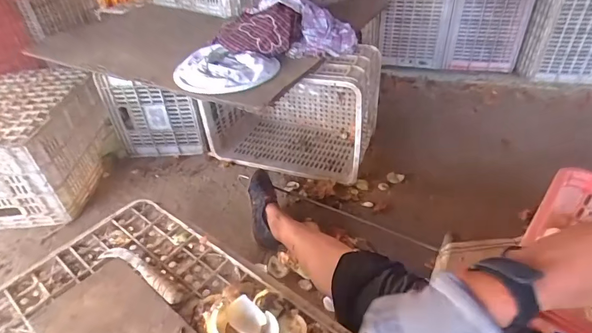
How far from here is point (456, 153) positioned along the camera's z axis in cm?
147.3

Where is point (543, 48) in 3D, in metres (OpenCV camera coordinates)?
(0.843, -0.400, 1.221)

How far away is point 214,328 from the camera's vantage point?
42.8 cm

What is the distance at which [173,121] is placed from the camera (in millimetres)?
1120

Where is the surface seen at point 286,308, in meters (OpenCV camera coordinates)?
(-0.013, 0.186, 0.471)

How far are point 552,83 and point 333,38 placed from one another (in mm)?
891

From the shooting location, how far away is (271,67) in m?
0.918

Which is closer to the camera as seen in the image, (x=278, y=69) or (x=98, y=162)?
(x=278, y=69)

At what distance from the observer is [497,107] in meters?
1.420

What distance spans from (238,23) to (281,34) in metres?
0.145

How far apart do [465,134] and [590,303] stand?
1.258 m

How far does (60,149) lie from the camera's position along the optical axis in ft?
3.250

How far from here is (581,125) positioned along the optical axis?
126.9 cm

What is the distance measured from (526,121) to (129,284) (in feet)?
4.722

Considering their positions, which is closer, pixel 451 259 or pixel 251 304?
pixel 251 304

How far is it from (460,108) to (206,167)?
103.5 centimetres

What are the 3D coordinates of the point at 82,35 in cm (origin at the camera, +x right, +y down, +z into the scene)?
(-79.4, -48.6, 133.4)

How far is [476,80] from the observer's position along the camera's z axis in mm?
1461

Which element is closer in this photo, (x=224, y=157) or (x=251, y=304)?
(x=251, y=304)

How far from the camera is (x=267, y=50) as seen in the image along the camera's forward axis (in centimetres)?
93.5

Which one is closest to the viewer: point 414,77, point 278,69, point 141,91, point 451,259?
point 451,259

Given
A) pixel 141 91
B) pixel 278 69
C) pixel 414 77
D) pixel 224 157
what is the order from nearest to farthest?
pixel 278 69, pixel 141 91, pixel 224 157, pixel 414 77

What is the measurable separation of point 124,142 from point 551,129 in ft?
4.916
